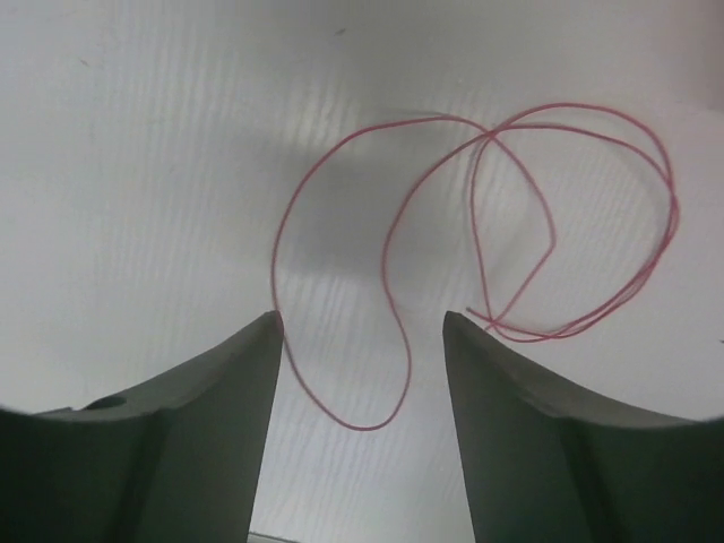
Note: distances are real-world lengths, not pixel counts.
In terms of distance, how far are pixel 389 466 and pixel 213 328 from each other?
11.4 centimetres

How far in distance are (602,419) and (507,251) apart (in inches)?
5.05

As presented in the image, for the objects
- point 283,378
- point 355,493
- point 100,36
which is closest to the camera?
point 100,36

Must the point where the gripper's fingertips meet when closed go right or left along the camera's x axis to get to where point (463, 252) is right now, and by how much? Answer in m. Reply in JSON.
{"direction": "right", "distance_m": 0.044}

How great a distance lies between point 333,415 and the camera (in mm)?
218

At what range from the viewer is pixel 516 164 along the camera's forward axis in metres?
0.174

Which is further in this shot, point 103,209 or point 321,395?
point 321,395

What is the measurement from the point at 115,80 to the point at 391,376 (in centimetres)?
16.9

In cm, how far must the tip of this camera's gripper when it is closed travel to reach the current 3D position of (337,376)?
6.8

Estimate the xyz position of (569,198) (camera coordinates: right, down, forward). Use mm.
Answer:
(84, -32, 178)

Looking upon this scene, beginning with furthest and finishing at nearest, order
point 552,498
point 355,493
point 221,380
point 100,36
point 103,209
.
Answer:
point 355,493 → point 103,209 → point 100,36 → point 221,380 → point 552,498

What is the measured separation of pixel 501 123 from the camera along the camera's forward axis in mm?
169

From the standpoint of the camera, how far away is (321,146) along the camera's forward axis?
0.174 meters

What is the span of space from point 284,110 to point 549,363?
0.161 m

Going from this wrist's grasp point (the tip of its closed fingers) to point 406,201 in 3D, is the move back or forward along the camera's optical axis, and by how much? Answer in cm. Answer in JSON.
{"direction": "forward", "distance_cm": 3.1}

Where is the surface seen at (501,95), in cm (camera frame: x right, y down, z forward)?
(5.2, -6.9, 16.6)

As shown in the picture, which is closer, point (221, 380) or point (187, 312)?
point (221, 380)

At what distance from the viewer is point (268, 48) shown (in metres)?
0.163

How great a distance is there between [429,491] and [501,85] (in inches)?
7.83

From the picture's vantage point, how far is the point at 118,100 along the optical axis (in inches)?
6.72

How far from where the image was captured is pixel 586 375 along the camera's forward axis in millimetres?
206

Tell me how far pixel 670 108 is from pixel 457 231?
9.1 centimetres

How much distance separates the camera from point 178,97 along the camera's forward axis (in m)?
0.170

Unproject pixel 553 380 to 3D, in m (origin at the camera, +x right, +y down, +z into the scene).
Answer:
(0.039, 0.021, 0.090)

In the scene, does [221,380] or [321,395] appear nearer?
[221,380]

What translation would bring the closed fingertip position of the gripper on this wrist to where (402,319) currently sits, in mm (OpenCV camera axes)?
(19, 1, 49)

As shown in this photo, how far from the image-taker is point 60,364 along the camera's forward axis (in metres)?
0.214
